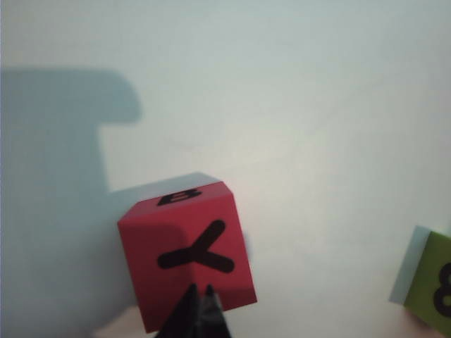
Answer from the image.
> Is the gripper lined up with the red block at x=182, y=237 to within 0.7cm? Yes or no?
no
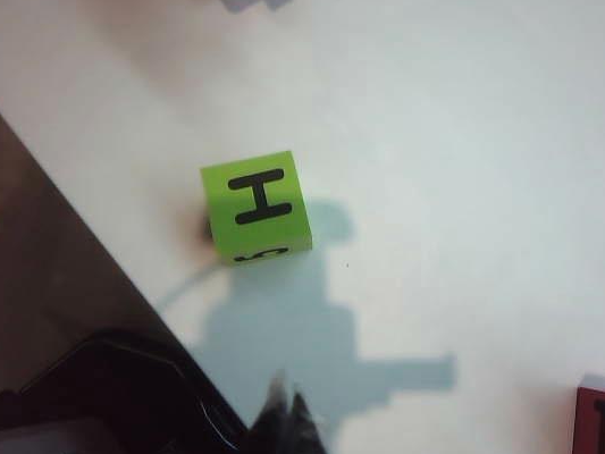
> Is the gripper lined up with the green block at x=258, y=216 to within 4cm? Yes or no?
no
